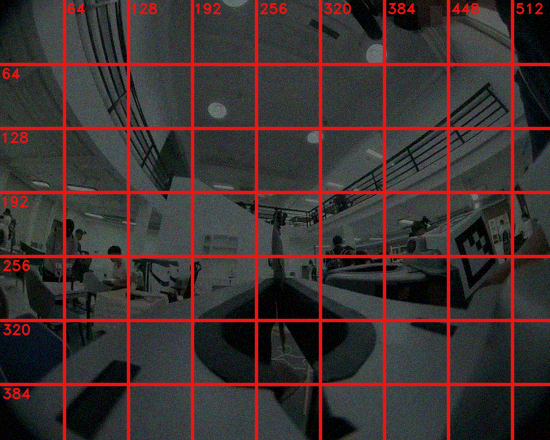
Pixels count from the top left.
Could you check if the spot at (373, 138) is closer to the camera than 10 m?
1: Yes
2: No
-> 1
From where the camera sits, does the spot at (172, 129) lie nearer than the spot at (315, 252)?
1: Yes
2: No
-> 1
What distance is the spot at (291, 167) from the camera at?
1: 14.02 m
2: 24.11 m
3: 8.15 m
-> 3
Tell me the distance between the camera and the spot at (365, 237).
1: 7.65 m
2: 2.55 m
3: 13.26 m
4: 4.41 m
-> 1
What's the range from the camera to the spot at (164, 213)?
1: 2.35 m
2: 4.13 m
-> 2
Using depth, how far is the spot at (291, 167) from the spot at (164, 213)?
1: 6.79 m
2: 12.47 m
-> 1
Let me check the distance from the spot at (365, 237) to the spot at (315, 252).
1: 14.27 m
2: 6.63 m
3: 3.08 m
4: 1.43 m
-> 3
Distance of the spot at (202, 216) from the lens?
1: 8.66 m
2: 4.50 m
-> 2
